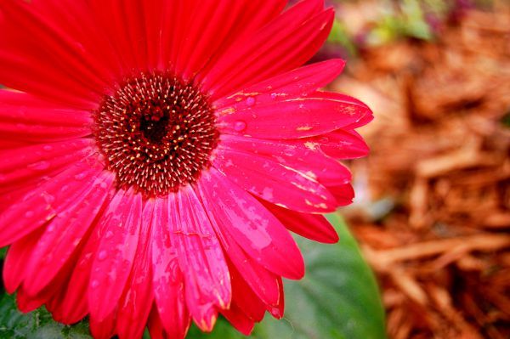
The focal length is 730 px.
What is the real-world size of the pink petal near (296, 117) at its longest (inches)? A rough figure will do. The object referred to as the pink petal near (296, 117) is roughly 1 in long.
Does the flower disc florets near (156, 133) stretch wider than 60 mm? No
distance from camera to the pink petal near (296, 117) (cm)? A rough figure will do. The estimated depth of the pink petal near (296, 117) from the camera is 14 cm.
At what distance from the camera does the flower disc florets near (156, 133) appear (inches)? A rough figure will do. Along the camera's viewing axis, the flower disc florets near (156, 133) is 7 in out.
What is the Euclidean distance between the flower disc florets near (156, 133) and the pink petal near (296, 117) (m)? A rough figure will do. The distance from the flower disc florets near (156, 133) to the pink petal near (296, 117) is 0.04 m.
